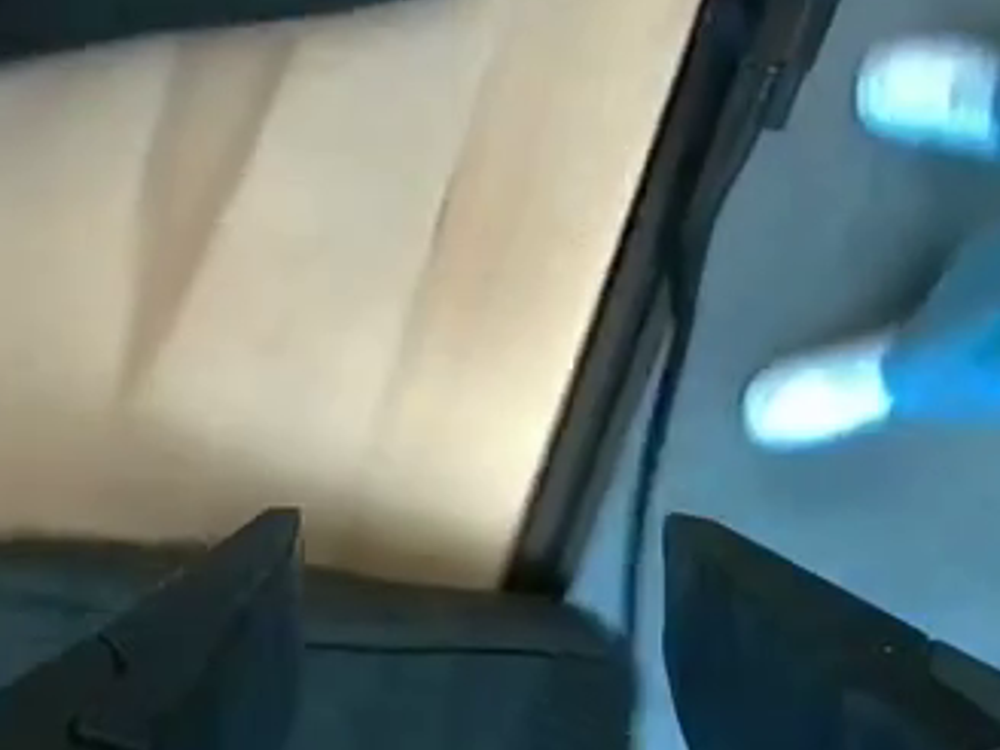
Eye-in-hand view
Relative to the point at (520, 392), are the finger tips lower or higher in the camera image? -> lower
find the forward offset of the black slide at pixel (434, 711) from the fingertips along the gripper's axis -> 11.8 centimeters
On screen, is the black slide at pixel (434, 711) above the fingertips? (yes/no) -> no
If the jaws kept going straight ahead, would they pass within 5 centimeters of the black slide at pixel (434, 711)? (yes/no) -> no
